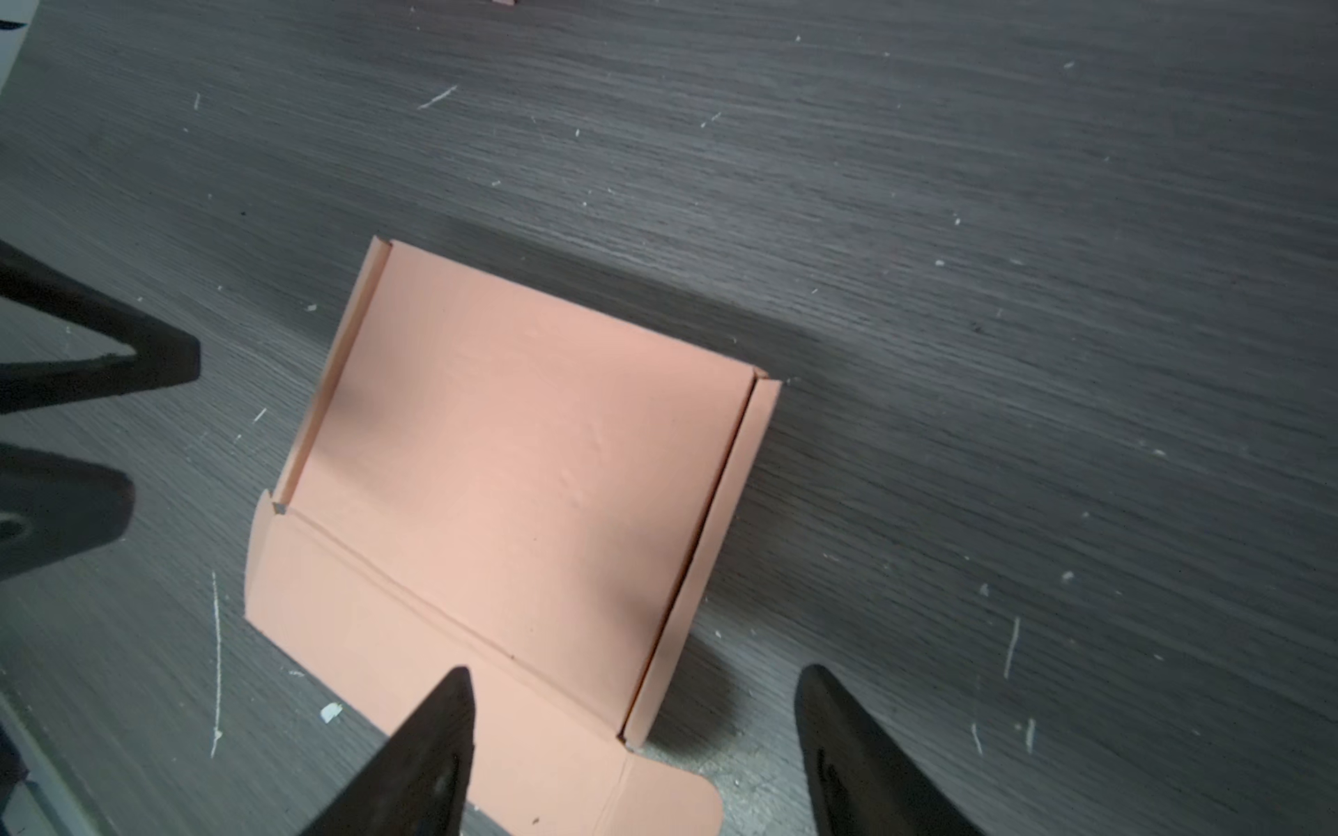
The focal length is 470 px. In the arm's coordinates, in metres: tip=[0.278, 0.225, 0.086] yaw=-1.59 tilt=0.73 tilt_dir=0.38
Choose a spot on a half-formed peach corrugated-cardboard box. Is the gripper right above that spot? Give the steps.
Half-formed peach corrugated-cardboard box: at (490, 524)
Going straight down, the gripper lands at: (674, 647)
Error right in the image ≈ -0.058 m
Error up in the image ≈ 0.030 m
Image right, in the arm's axes = (cos(yaw), sin(yaw)) = (cos(-1.59), sin(-1.59)) = (-0.019, -1.000)
Image up, in the arm's axes = (-sin(yaw), cos(yaw)) = (1.000, -0.019)
Move = error right · image right + error up · image up = -0.058 · (-0.019, -1.000) + 0.030 · (1.000, -0.019) = (0.031, 0.057) m
Goal = tip + move = (0.278, 0.225) + (0.031, 0.057) = (0.309, 0.282) m
Distance to move = √(0.031² + 0.057²) = 0.065 m
Lined up (within 0.02 m)? 0.065 ≥ 0.02, so no
